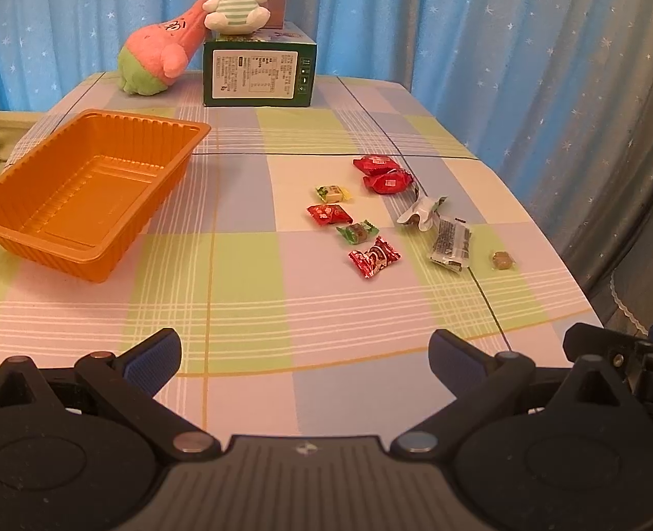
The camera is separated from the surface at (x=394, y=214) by nineteen inches.
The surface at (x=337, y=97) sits thirty inches from the camera.
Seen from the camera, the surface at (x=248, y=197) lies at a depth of eighteen inches.
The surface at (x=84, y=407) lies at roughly three inches from the camera.
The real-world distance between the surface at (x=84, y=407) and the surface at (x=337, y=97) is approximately thirty-one inches.
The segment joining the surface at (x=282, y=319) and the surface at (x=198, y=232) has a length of six inches.
